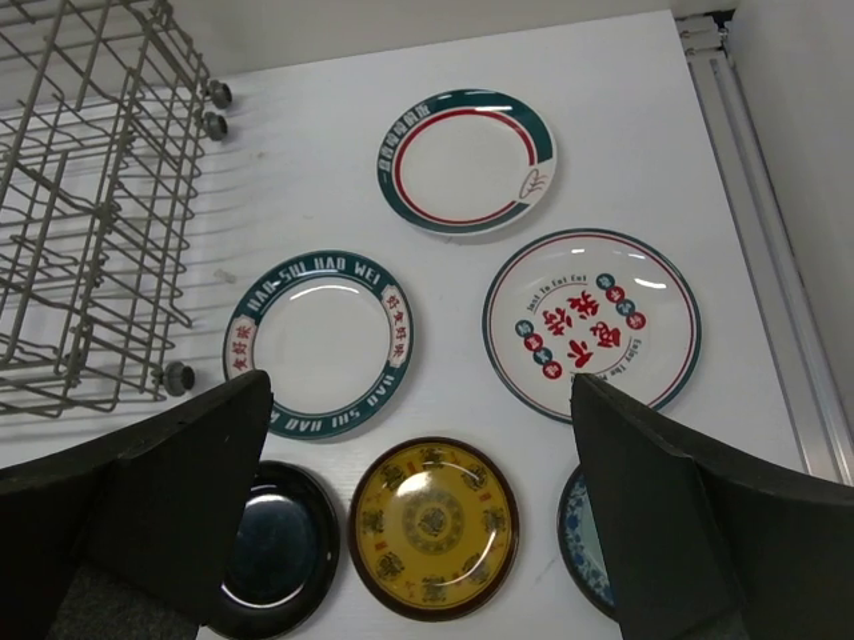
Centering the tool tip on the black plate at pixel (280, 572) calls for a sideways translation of 13.6 centimeters to the left.
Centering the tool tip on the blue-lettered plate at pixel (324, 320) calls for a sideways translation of 11.5 centimeters to the left.
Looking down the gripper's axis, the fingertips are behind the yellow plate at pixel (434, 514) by 8.4 centimeters.
